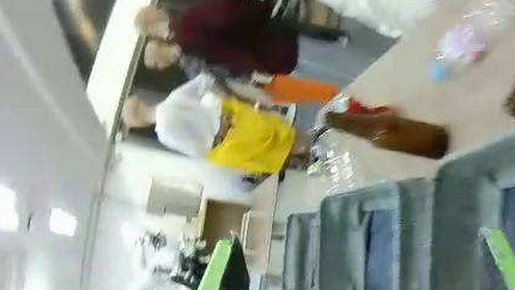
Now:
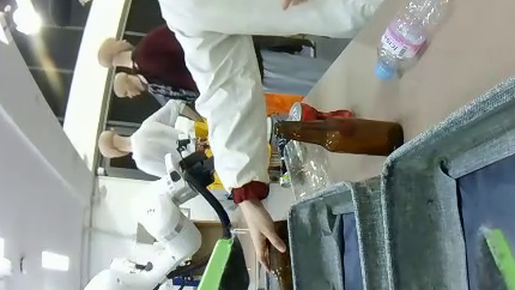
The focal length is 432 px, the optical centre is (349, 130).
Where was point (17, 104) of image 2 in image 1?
[44, 63]
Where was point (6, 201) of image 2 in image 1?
[22, 158]
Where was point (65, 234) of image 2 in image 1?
[76, 196]
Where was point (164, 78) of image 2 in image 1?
[199, 52]
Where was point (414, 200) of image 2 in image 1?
[457, 207]
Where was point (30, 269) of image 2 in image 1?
[37, 229]
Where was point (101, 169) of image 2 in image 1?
[119, 136]
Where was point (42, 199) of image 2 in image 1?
[58, 160]
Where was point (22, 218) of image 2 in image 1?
[35, 176]
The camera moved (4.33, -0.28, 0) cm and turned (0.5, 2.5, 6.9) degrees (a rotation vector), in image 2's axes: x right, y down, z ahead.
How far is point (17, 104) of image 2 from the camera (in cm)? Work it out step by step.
In image 1: (44, 63)
Lens distortion: too large to triangulate
Depth ≈ 278.4 cm
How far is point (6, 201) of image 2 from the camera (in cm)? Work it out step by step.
In image 1: (22, 158)
Lens distortion: too large to triangulate
Depth ≈ 257.9 cm
